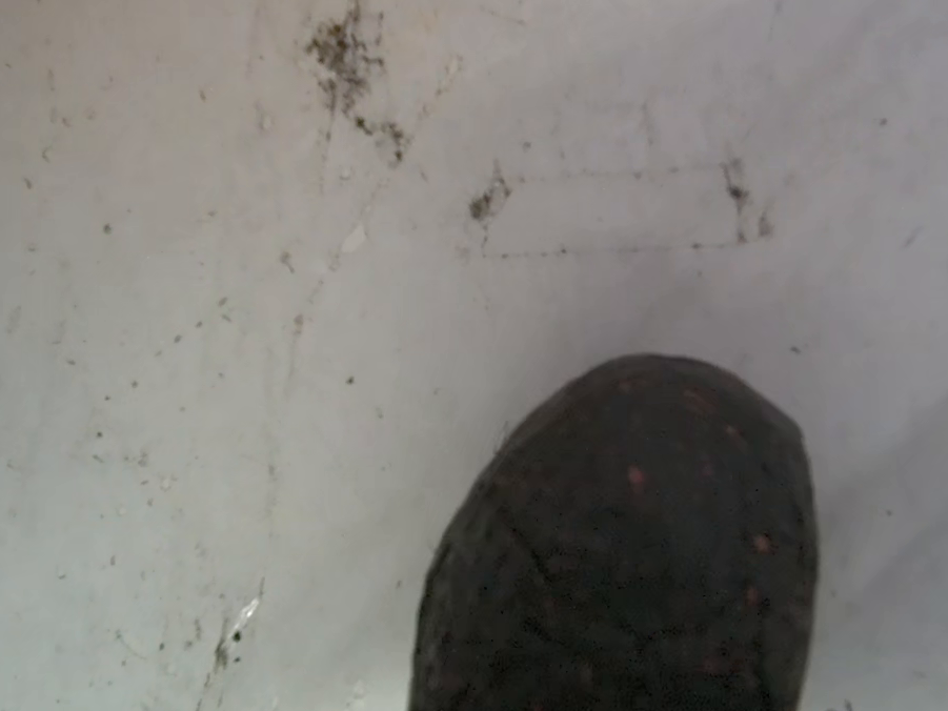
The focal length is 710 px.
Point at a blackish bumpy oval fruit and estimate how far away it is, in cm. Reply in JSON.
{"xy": [625, 569], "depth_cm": 8.7}
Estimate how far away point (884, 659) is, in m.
0.12
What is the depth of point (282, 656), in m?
0.14
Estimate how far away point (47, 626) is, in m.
0.15
